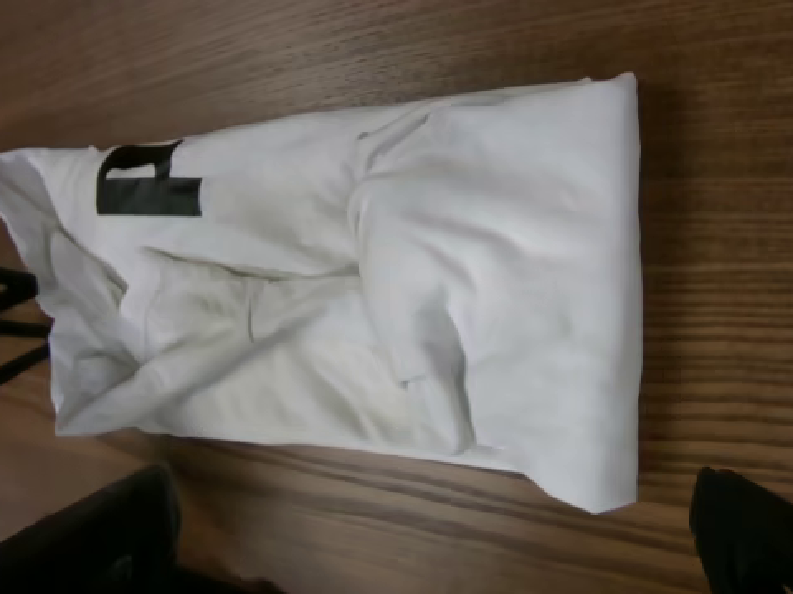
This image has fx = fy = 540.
the cloth seen at <342, 279> left-right offset:
51 millimeters left.
depth at the cloth seen at <342, 279>:
259 millimeters.
